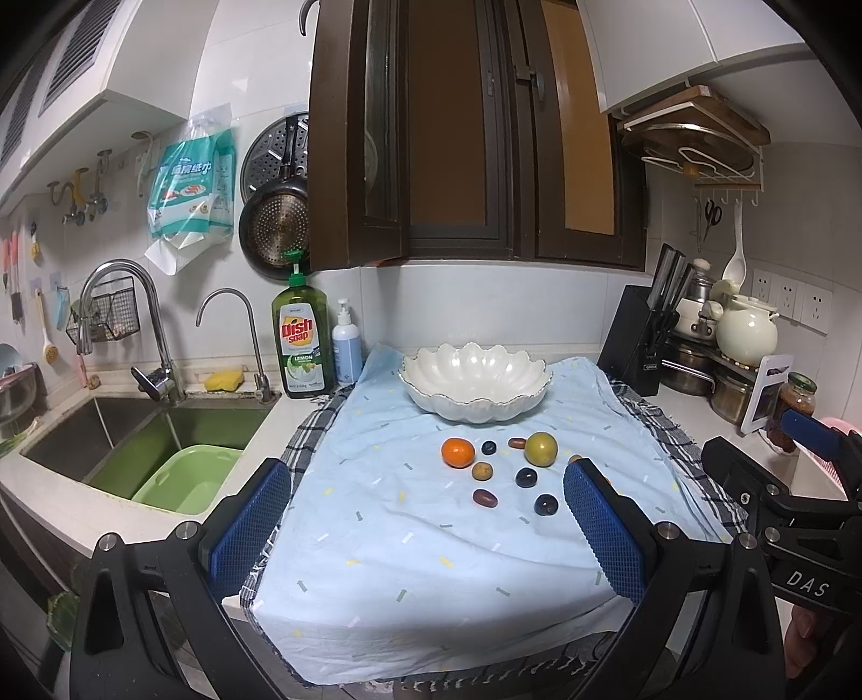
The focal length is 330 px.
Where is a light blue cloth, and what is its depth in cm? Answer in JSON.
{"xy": [421, 533], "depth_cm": 33.2}
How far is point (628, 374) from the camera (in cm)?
63.9
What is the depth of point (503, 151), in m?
0.723
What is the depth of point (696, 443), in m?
0.441
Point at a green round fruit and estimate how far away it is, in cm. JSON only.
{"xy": [540, 448], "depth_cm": 42.8}
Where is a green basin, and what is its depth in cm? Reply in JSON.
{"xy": [186, 480], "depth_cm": 61.4}
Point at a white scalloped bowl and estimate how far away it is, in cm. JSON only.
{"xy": [477, 383], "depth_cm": 69.1}
